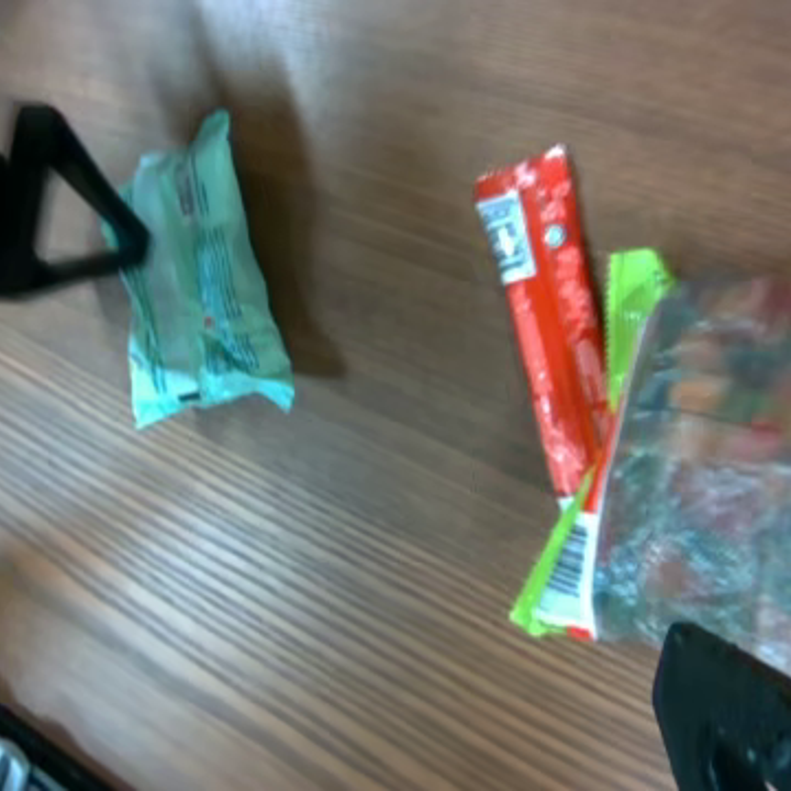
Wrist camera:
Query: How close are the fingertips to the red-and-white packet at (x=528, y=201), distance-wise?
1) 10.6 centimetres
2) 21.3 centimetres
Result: 2
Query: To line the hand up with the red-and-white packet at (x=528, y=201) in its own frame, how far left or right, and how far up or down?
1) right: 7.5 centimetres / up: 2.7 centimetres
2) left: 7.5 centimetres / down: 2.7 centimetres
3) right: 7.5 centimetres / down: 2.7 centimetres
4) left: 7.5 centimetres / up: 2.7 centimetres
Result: 1
